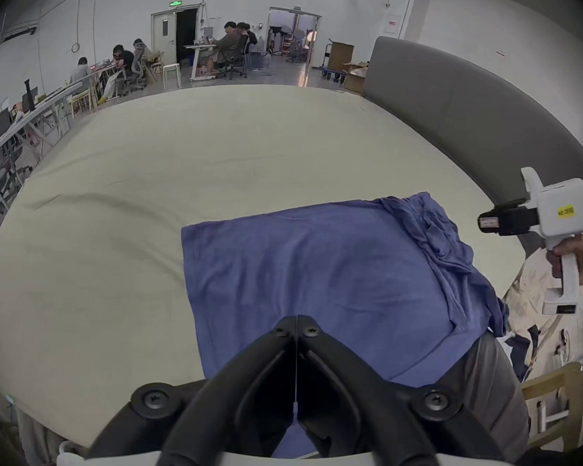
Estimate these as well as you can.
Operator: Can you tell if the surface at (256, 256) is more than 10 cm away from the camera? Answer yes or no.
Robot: yes
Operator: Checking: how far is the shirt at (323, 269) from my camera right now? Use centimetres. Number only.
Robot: 29.8
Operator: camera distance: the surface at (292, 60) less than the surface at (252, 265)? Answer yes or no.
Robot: no
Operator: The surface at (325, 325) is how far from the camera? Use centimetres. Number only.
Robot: 24.4
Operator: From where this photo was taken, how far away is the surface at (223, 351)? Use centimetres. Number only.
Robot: 20.9
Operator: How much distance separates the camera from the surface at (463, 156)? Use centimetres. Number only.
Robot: 67.1
